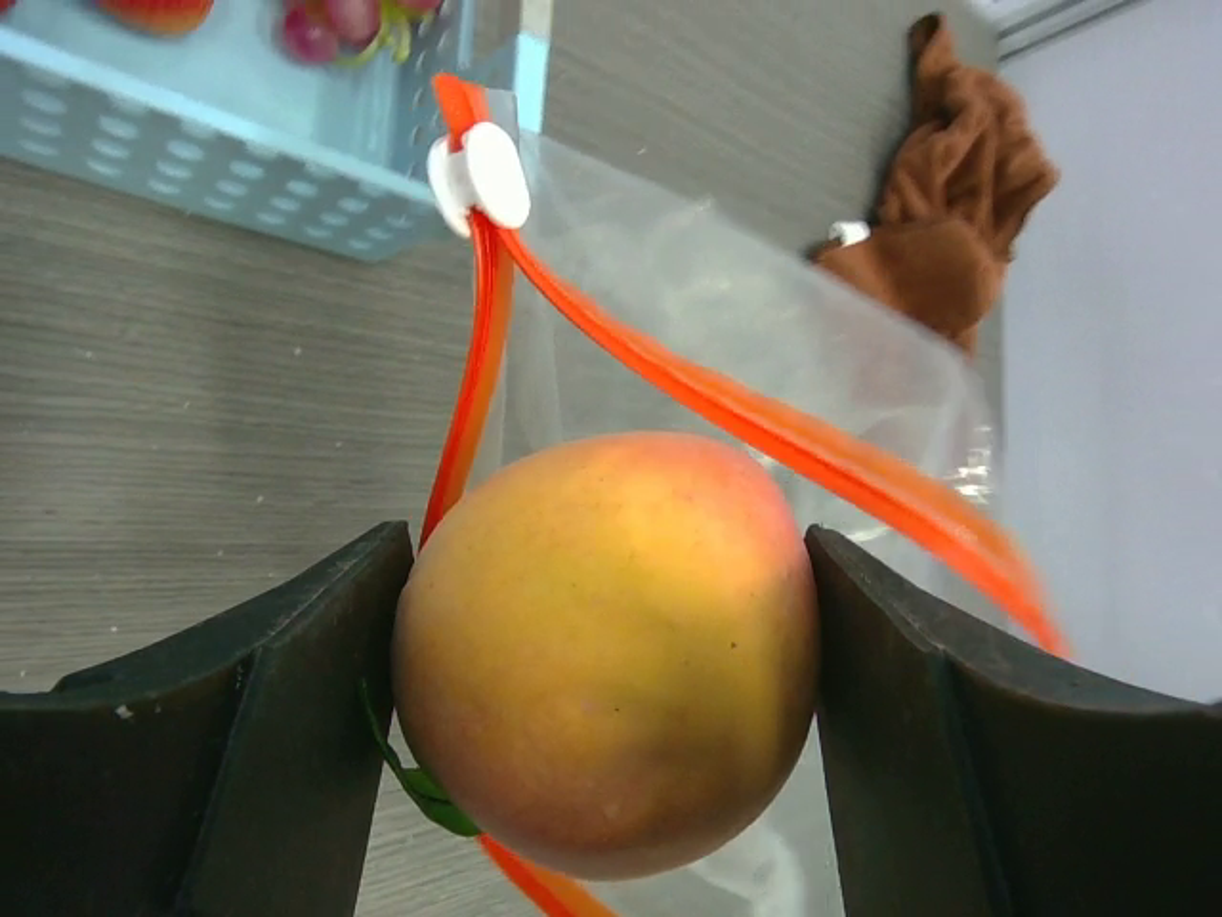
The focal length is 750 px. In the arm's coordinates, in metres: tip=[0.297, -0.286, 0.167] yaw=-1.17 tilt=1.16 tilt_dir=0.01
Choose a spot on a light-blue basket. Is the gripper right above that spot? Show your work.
Light-blue basket: pixel (201, 123)
Where the gripper would land: (318, 548)
Error right in the image ≈ -0.064 m
Error up in the image ≈ 0.095 m
Image right, in the arm's axes = (cos(yaw), sin(yaw)) = (cos(-1.17), sin(-1.17)) = (0.390, -0.921)
Image up, in the arm's axes = (-sin(yaw), cos(yaw)) = (0.921, 0.390)
Move = error right × image right + error up × image up = -0.064 × (0.390, -0.921) + 0.095 × (0.921, 0.390) = (0.063, 0.096) m
Goal = tip + move = (0.297, -0.286) + (0.063, 0.096) = (0.360, -0.190) m
Distance to move = √(0.063² + 0.096²) = 0.115 m
Lined up (within 0.02 m)? 0.115 ≥ 0.02, so no
